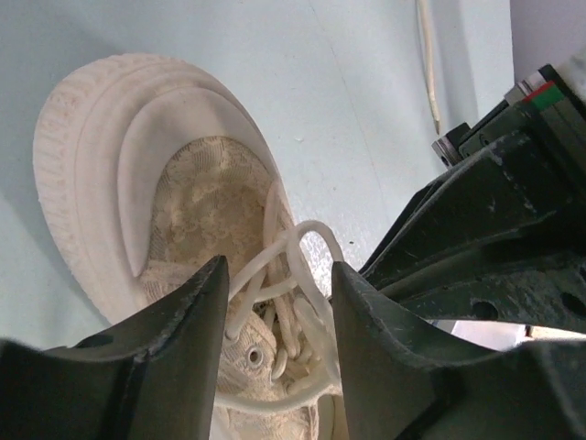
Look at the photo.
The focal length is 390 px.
<question>Say the depth of the point at x=396, y=52. (Unit: centimeters)</question>
<answer>34.2 cm</answer>
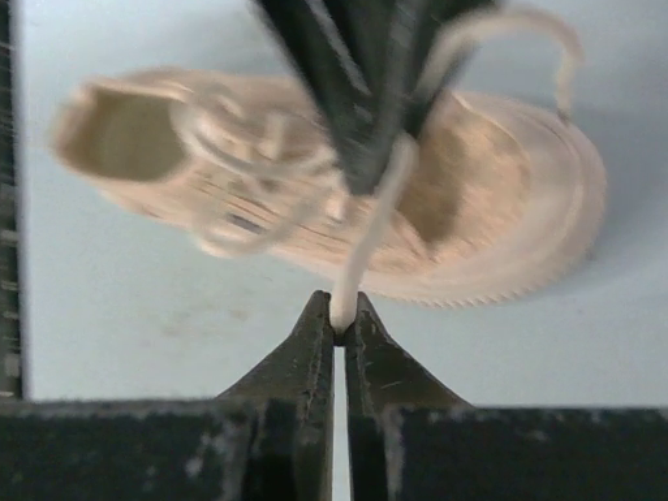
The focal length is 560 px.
<question>Say the depth of the point at x=655, y=54. (Unit: centimeters)</question>
<answer>25.9 cm</answer>
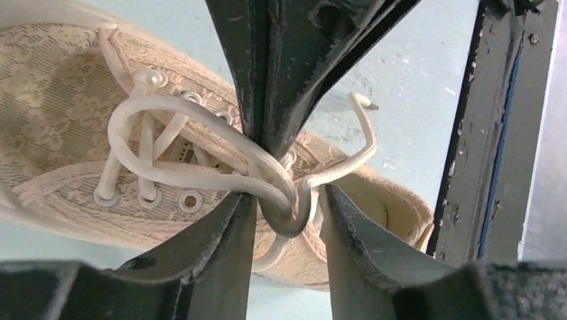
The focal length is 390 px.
<question>Say the depth of the point at x=304, y=30. (Unit: centimeters)</question>
<answer>7.9 cm</answer>
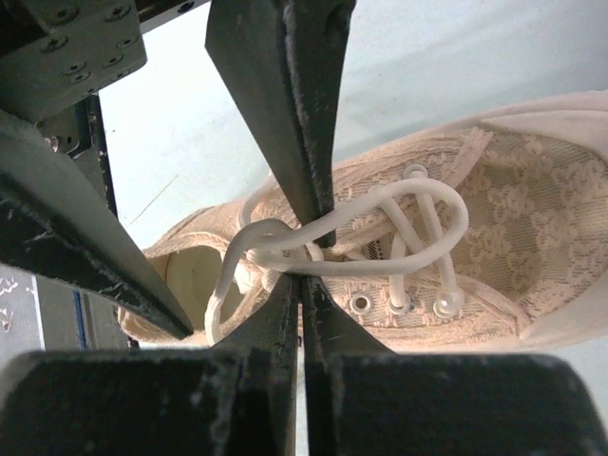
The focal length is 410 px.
<question>Say the depth of the point at x=382, y=291. (Unit: centimeters)</question>
<answer>16.2 cm</answer>
